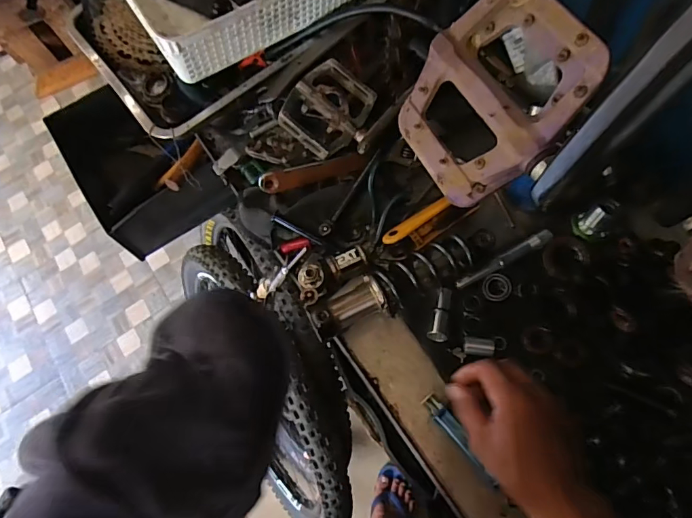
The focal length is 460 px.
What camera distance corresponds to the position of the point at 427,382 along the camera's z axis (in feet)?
1.71

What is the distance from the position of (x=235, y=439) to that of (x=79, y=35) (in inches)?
23.93

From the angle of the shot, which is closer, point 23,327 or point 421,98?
point 421,98

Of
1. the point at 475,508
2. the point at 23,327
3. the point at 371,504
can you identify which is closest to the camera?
the point at 475,508

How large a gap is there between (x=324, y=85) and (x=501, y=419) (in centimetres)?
41.2

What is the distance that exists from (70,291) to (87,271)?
0.279 ft

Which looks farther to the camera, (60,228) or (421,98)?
(60,228)

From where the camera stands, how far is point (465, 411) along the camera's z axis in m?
0.43

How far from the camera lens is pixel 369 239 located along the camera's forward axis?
56.9 cm

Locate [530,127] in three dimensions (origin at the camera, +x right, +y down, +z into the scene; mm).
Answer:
(96, -68, 238)

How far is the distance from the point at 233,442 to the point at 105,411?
79mm

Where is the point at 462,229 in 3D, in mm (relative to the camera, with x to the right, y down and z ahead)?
(143, -36, 563)

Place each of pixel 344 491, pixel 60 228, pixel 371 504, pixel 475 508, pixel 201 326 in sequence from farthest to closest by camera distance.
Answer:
pixel 60 228 → pixel 371 504 → pixel 344 491 → pixel 475 508 → pixel 201 326

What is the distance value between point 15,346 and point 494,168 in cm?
172.9

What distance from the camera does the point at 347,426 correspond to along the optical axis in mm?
831

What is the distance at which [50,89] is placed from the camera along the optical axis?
70.76 inches

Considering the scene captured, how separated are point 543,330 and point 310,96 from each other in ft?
1.26

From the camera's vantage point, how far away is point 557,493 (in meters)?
0.35

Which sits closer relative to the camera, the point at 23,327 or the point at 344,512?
the point at 344,512

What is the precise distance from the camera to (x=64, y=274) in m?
1.56

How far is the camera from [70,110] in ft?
2.75

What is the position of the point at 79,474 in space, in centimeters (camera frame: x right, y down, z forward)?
(-14.6, 11.8, 25.1)

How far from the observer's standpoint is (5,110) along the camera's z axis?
1.82 metres
